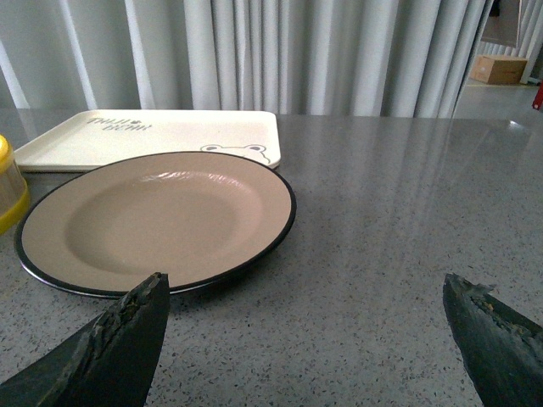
Question: How far ahead, along the approach direction, is the plate @ 193,216 from the gripper fingers?
(1) 206 mm
(2) 118 mm
Answer: (1) 206 mm

Question: Measure the sideways offset of the plate @ 193,216 from the jaws.
(1) 86 mm right
(2) 86 mm left
Answer: (2) 86 mm left

